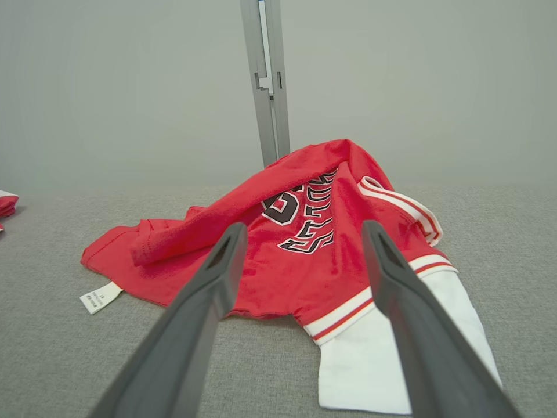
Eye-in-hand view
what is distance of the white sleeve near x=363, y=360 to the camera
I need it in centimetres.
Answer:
19.7
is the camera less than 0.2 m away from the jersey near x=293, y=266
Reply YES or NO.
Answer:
NO
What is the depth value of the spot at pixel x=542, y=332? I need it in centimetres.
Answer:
20.6
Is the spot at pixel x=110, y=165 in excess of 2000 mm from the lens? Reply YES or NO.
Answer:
NO
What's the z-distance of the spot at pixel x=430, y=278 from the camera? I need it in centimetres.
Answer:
23.5
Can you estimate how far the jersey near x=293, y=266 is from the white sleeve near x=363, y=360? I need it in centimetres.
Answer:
10.0
